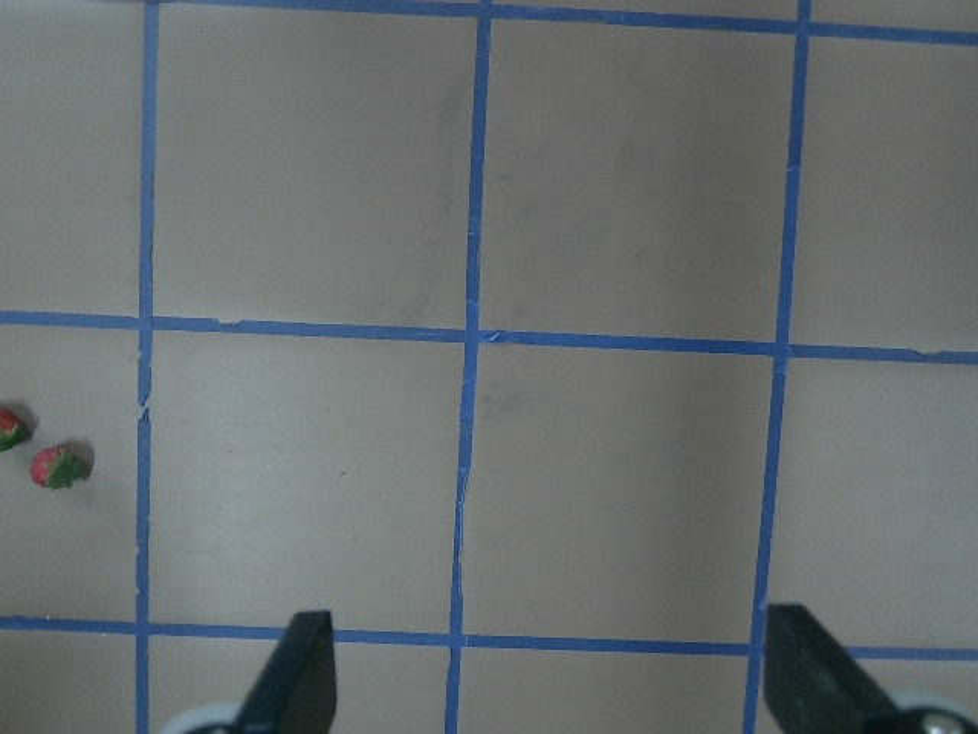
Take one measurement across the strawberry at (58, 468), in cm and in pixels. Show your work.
Actual size ≈ 2.9 cm
Opposite edges: (58, 447), (58, 487)
Size in pixels = 487 − 447 = 40 px
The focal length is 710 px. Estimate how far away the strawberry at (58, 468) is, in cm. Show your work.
Distance from the camera = focal length × actual size / size in pixels = 710 × 2.9 / 40 = 51.5 cm
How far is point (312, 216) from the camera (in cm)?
52.7
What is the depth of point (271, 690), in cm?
11.5
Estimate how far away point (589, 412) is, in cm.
54.3
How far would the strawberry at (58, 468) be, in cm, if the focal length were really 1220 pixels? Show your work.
Distance from the camera = focal length × actual size / size in pixels = 1220 × 2.9 / 40 = 88.5 cm
